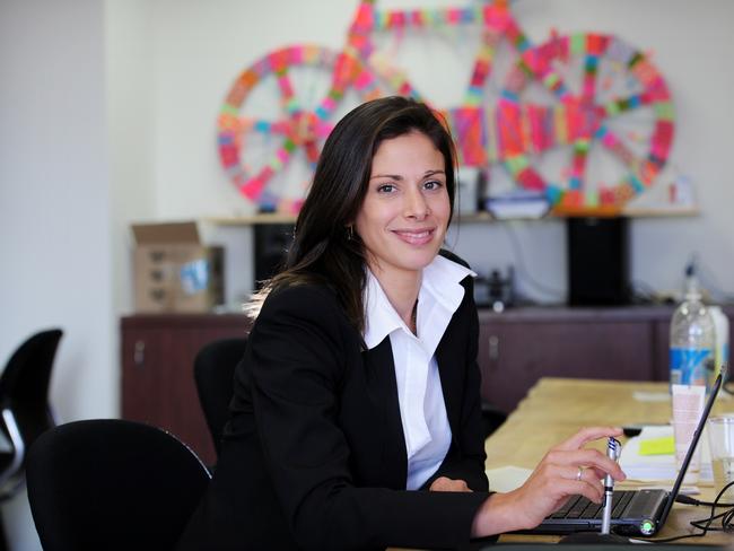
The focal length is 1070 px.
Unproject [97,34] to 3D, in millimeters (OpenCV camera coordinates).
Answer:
(-1159, -1037, 4625)

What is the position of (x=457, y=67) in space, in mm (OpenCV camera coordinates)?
(417, -956, 4934)

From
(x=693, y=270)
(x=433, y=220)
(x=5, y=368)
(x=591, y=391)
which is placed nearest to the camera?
(x=433, y=220)

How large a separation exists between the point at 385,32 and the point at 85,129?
143 centimetres

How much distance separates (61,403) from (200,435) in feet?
2.23

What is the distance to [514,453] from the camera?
2.27 meters

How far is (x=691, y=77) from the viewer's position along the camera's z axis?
479 cm

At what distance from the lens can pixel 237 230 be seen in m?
5.12

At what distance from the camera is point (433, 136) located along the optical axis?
1.90 meters

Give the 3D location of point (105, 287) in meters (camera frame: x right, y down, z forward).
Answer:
(-1.13, 0.05, 4.64)

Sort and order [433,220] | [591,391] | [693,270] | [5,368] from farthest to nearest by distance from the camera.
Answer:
[693,270]
[5,368]
[591,391]
[433,220]

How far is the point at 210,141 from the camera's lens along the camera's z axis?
5125 mm

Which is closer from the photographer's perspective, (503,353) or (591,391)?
(591,391)

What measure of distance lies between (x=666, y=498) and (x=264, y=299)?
2.29ft

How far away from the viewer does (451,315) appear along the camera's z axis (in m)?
1.96

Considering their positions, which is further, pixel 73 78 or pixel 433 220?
pixel 73 78

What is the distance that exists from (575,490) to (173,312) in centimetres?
349

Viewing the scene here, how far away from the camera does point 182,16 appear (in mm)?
5125

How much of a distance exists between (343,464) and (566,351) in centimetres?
302

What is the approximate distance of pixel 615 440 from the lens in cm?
144

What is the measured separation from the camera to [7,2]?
15.6ft

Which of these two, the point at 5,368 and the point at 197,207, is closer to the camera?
the point at 5,368

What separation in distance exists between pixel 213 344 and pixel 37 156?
241 cm
